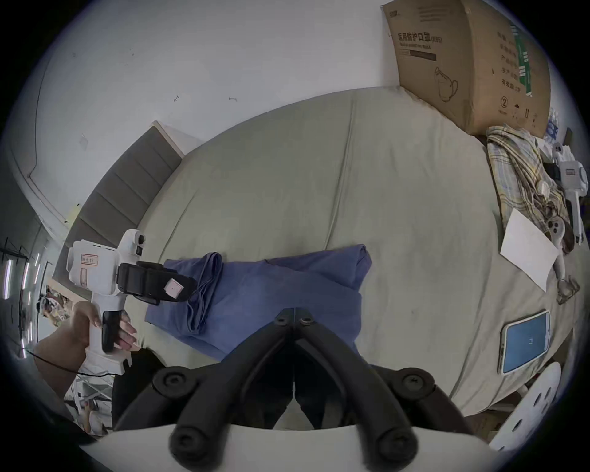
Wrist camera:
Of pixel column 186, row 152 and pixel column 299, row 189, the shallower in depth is pixel column 299, row 189.
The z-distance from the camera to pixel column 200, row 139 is 38 inches.
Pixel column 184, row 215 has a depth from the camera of 19 inches.
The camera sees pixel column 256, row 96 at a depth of 29 inches.
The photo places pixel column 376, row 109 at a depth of 18 inches.
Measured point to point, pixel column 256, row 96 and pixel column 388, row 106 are 27 inches apart.
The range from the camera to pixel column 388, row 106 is 18 inches.
